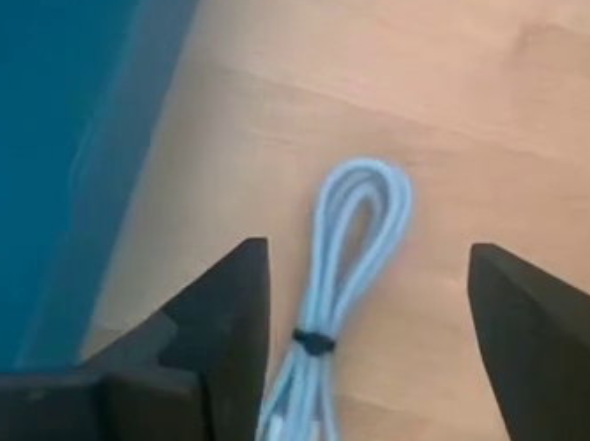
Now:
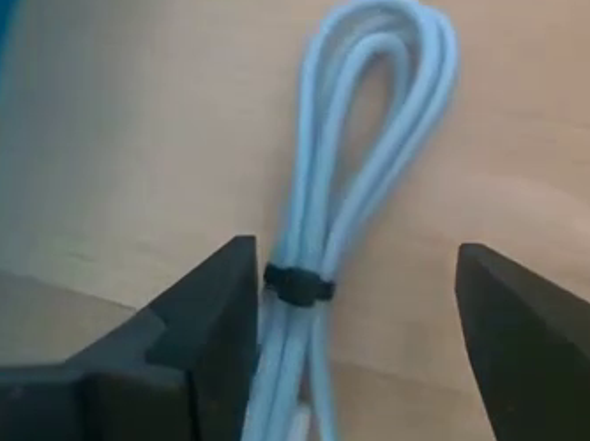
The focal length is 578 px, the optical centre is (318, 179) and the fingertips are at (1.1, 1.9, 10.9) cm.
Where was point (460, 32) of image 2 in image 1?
[415, 188]
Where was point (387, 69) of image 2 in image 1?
[370, 209]
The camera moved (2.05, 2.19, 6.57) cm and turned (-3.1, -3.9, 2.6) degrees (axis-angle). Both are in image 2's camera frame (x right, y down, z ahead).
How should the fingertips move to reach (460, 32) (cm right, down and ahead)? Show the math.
In image 1: (415, 188)
Lens distortion: small
Without the rotation = (415, 188) rotated by (3.1, 3.9, -2.6) degrees = (456, 151)
Disparity in y = 151 − 32 = 119 px
Pixels from centre = 151 − 179 = -28 px
Depth = (focal length × move down − pixels from centre × move ahead) / disparity = (578 × 2.19 − (-28) × 6.57) / 119 = (1265.82 − (-183.96)) / 119 = 1449.78 / 119 = 12.2 cm
Right of the camera = (x − centre x) × depth / focal length = (460 − 318) × 12.2 / 578 = 3.0 cm
Down from the camera = (y − centre y) × depth / focal length = (32 − 179) × 12.2 / 578 = -3.1 cm
Offset = (right, down, depth) − fingertips = (3.0, -3.1, 12.2) − (1.1, 1.9, 10.9) = (1.9, -5.0, 1.3) cm
Between the fingers? no
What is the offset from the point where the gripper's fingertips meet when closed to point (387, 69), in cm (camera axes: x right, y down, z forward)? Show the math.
In image 1: (370, 209)
Lens distortion: small
Without the rotation = (370, 209) rotated by (3.1, 3.9, -2.6) degrees = (410, 175)
Disparity in y = 175 − 69 = 106 px
Pixels from centre = 175 − 179 = -4 px
Depth = (focal length × move down − pixels from centre × move ahead) / disparity = (578 × 2.19 − (-4) × 6.57) / 106 = (1265.82 − (-26.28)) / 106 = 1292.1 / 106 = 12.2 cm
Right of the camera = (x − centre x) × depth / focal length = (387 − 318) × 12.2 / 578 = 1.5 cm
Down from the camera = (y − centre y) × depth / focal length = (69 − 179) × 12.2 / 578 = -2.3 cm
Offset = (right, down, depth) − fingertips = (1.5, -2.3, 12.2) − (1.1, 1.9, 10.9) = (0.4, -4.2, 1.3) cm
Between the fingers? no
